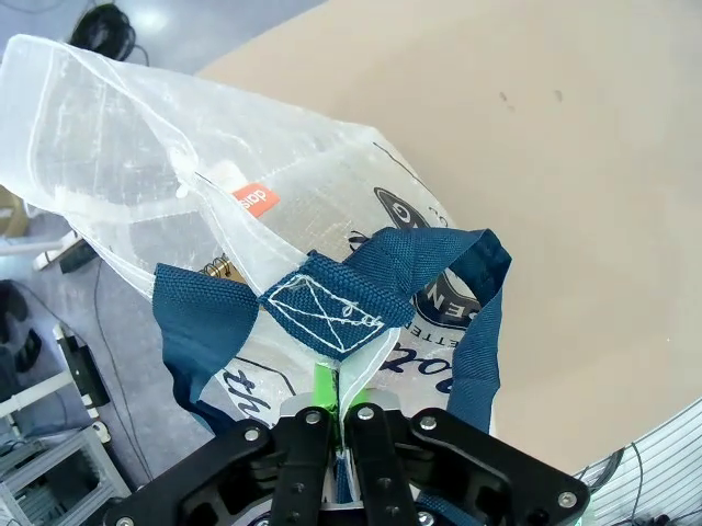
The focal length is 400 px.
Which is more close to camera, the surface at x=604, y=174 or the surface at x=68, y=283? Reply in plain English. The surface at x=604, y=174, I think.
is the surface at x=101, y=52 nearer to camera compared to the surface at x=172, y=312 No
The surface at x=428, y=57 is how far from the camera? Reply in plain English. The surface at x=428, y=57 sits about 13.6 inches away.
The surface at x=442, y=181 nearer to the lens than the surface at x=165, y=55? Yes
